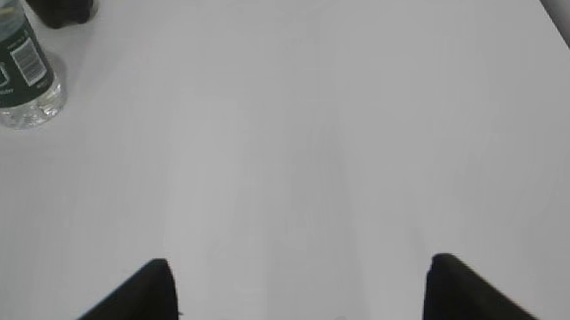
lateral correction for the bottle at pixel (27, 93): left
the bottle at pixel (27, 93) depth along approach from the gripper tips (centimetres): 25.9
